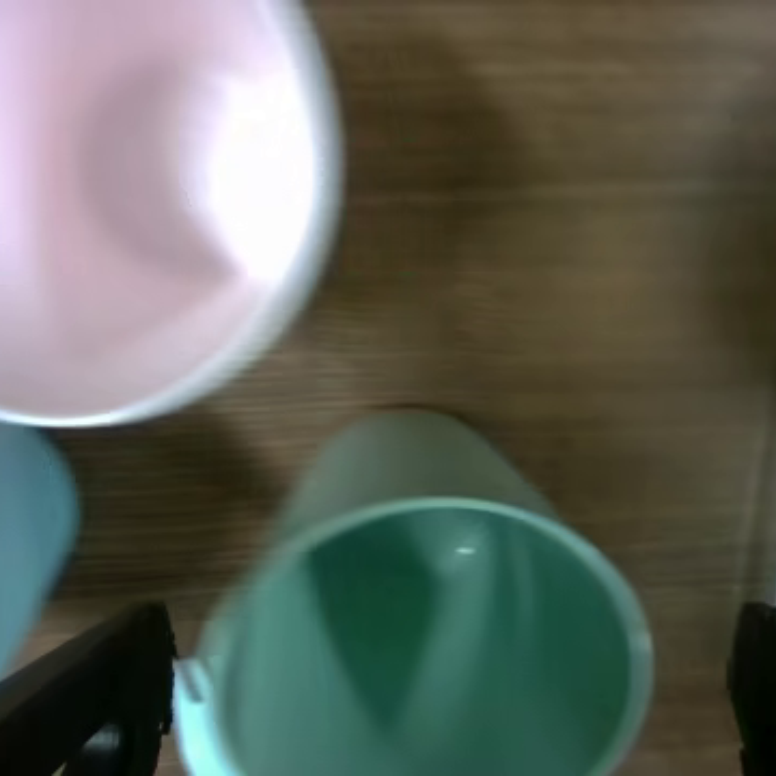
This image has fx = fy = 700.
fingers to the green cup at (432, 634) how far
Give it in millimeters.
approximately 94 mm

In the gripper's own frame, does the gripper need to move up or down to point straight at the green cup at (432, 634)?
down

